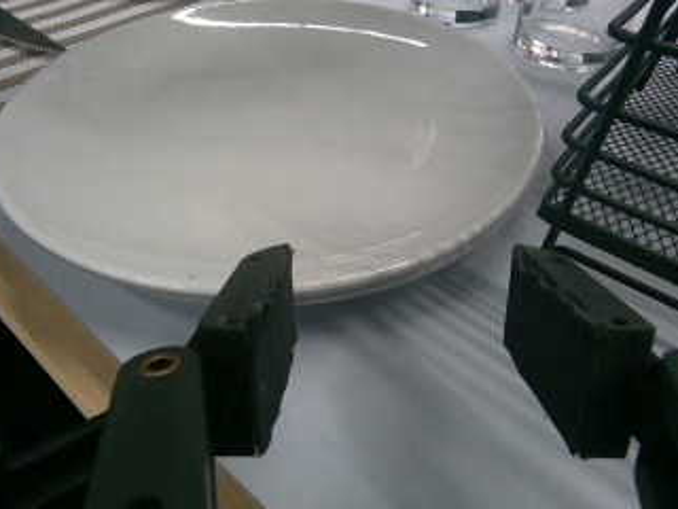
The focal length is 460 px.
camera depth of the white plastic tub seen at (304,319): white plastic tub not visible
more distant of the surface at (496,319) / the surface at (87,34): the surface at (87,34)
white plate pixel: (261,126)
